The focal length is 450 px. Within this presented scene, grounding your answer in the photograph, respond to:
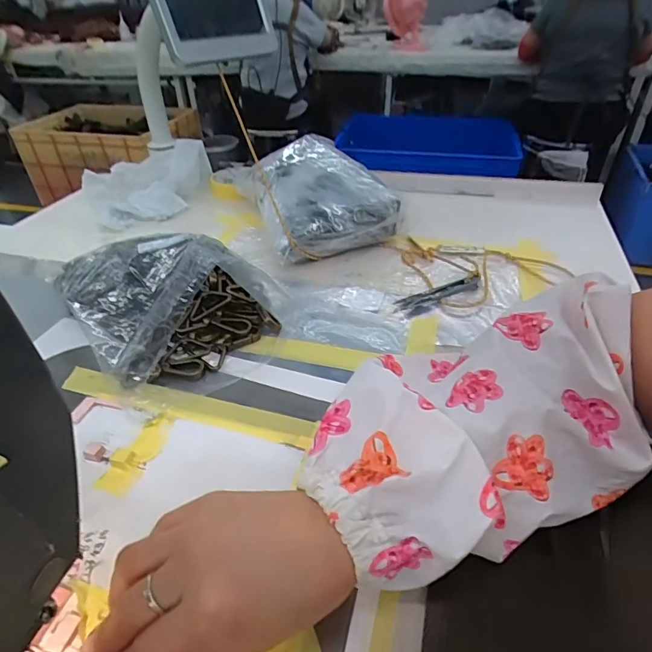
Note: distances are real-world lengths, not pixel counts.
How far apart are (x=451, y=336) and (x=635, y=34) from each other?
8.353ft

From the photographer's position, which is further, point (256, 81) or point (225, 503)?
point (256, 81)

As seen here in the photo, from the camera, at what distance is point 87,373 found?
1.226 ft

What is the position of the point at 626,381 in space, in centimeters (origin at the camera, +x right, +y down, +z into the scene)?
(15.9, 2.9, 24.0)

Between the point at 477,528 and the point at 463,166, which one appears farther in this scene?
the point at 463,166

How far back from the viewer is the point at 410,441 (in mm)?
225

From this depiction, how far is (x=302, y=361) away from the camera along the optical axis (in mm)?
387

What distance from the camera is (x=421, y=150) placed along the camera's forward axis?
2.030 m

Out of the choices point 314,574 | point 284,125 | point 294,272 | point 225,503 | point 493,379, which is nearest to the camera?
point 314,574

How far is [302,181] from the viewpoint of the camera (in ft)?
1.757

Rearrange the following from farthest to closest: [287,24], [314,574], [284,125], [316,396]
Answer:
1. [284,125]
2. [287,24]
3. [316,396]
4. [314,574]

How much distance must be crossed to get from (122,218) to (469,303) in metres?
0.488

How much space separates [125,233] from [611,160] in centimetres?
257.2

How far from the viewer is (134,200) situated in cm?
65.7

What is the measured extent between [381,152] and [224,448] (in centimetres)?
198.4

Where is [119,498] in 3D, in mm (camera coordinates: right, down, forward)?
(-131, 109, 288)

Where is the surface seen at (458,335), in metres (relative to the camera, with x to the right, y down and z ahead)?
(0.119, 0.009, 0.408)

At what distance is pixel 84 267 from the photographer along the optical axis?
460 mm

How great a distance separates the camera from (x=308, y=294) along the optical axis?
1.516 ft

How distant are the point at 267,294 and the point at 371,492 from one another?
0.264m

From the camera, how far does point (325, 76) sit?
8.403 feet

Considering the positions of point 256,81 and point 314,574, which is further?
point 256,81

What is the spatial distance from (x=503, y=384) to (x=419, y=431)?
5.4 cm
